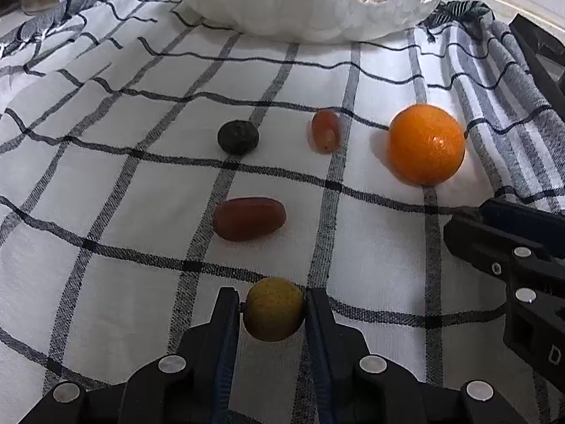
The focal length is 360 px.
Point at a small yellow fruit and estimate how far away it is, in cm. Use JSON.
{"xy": [274, 314], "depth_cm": 10.9}
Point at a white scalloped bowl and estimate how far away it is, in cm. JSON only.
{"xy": [325, 14], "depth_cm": 22.2}
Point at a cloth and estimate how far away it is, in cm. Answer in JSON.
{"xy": [14, 235], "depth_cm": 14.9}
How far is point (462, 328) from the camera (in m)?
0.132
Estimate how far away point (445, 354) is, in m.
0.125
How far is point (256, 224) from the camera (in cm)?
15.2
